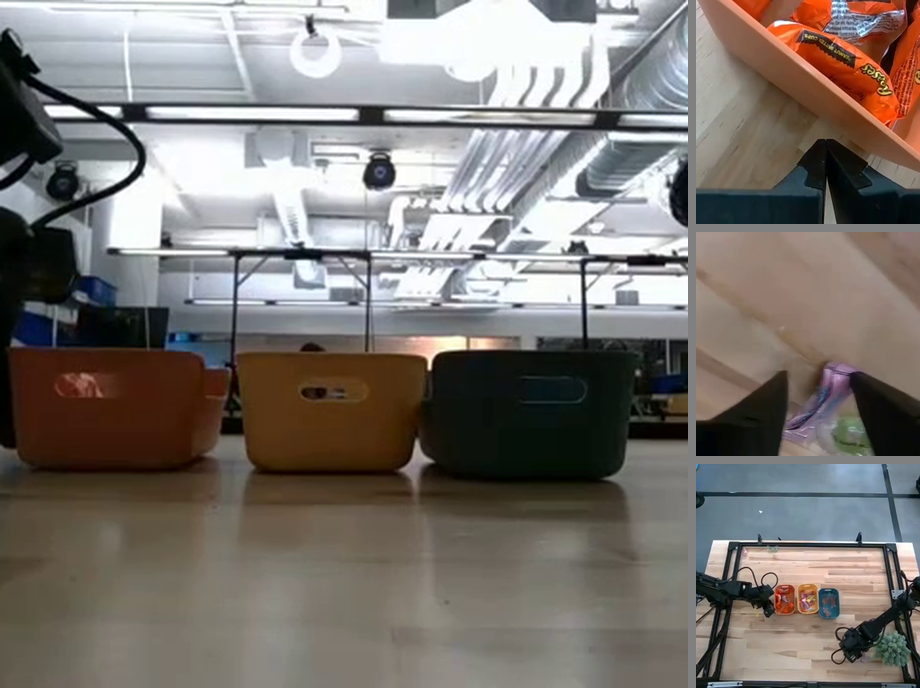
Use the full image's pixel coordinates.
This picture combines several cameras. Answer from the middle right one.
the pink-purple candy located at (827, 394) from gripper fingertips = 1 cm.
